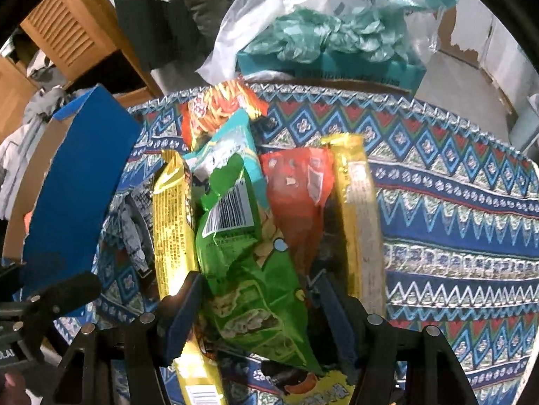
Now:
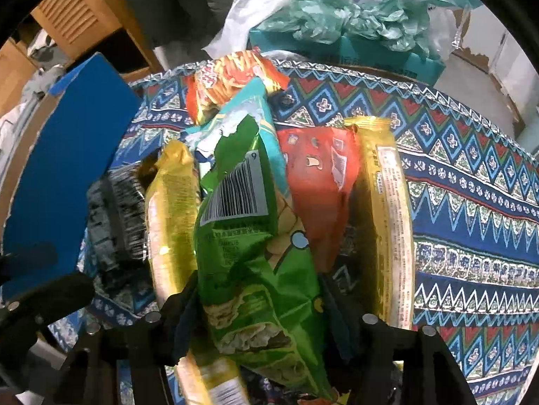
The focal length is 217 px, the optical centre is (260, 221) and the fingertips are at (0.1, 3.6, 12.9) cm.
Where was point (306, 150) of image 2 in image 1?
[284, 171]
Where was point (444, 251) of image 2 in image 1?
[420, 251]
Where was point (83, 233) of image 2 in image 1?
[96, 243]
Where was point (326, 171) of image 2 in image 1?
[302, 188]
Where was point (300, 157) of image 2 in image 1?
[279, 178]
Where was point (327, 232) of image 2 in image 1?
[303, 239]
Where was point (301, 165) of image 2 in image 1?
[280, 184]
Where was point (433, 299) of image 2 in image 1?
[411, 295]
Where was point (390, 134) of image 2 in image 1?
[361, 149]
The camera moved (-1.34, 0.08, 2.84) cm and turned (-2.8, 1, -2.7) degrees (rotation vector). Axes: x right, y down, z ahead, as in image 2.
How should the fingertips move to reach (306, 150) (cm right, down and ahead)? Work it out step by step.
Match in image 1: (284, 171)
Lens distortion: too large to triangulate
Depth ≈ 14.2 cm
Right of the camera ≈ 3.2 cm
Down from the camera ≈ -5.0 cm
Offset = (right, down, depth) − fingertips = (3.2, -5.0, 14.2) − (0.1, 3.6, 12.9) = (3.1, -8.6, 1.3) cm
If I closed now, would that point be between the fingertips? no
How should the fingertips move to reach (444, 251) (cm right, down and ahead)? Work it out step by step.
Match in image 1: (420, 251)
Lens distortion: too large to triangulate
Depth ≈ 13.5 cm
Right of the camera ≈ 15.9 cm
Down from the camera ≈ 2.5 cm
Offset = (right, down, depth) − fingertips = (15.9, 2.5, 13.5) − (0.1, 3.6, 12.9) = (15.8, -1.1, 0.6) cm
If I closed now, would that point be between the fingertips? no
